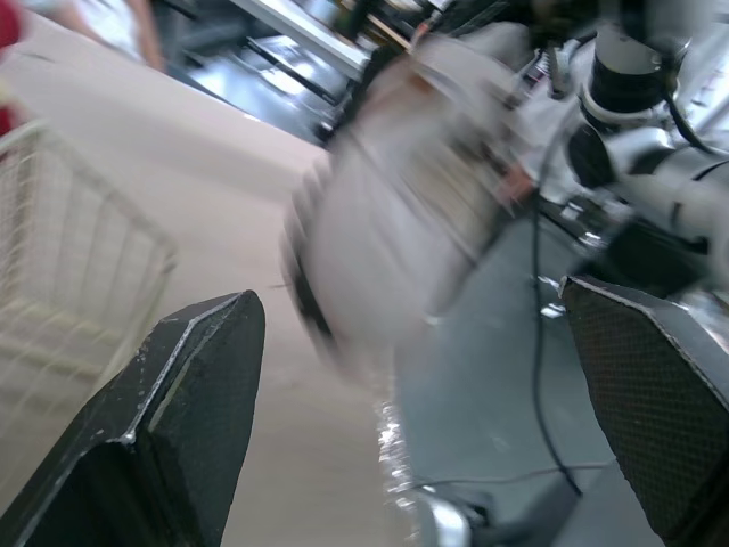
**Checking: how far is the spot at pixel (306, 27) from my camera right now? Roughly is fine. Tell me briefly.**
The depth of the spot at pixel (306, 27) is 120 cm.

**Is the spot at pixel (11, 294) in front of the spot at pixel (532, 22), as seen from the camera?**
no

**Estimate depth: the spot at pixel (676, 230). Roughly is fine. Tell me briefly.**
The estimated depth of the spot at pixel (676, 230) from the camera is 33 cm.

**What is the distance between the spot at pixel (11, 294) and the spot at pixel (676, 230), measured point to point? Roughly is fine. Tell me briefly.**
From the spot at pixel (11, 294) to the spot at pixel (676, 230) it is 45 cm.

